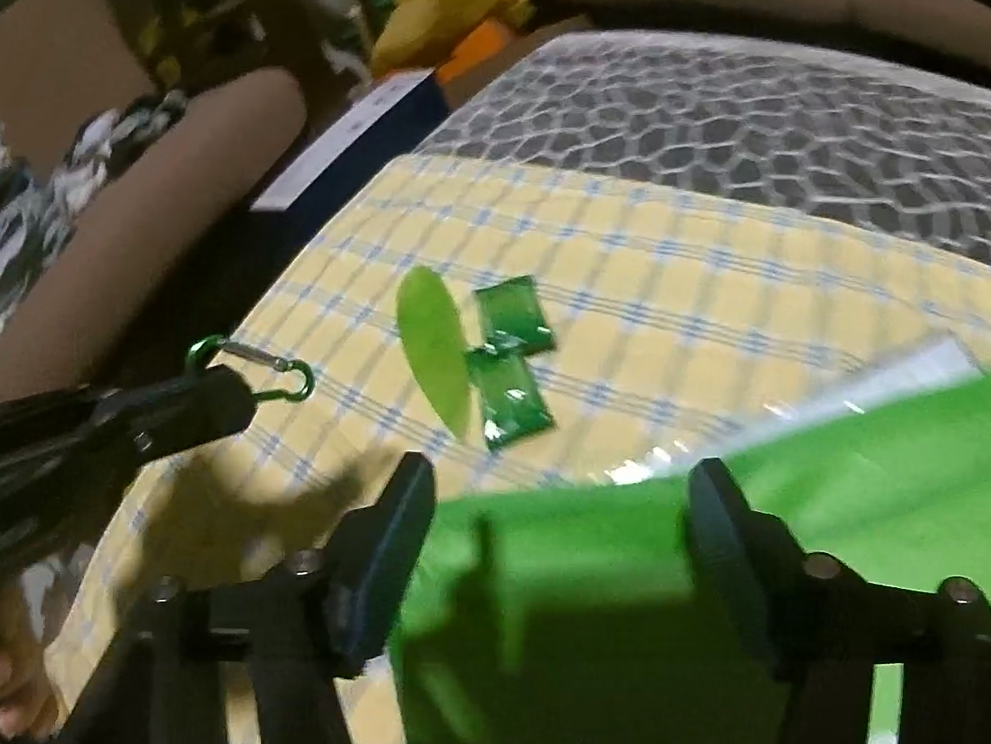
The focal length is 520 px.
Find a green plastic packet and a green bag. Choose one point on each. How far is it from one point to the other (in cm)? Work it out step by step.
Green plastic packet: at (516, 412), depth ≈ 21.6 cm
Green bag: at (585, 706), depth ≈ 12.3 cm
Difference across the image ≈ 8.2 cm
Depth difference = 21.6 - 12.3 = 9.3 cm
Total distance = sqrt(difference across the image^2 + depth difference^2) = sqrt(8.2^2 + 9.3^2) = 12.4 cm
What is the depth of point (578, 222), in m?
0.291
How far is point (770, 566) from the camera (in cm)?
7.6
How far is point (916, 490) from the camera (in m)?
0.136
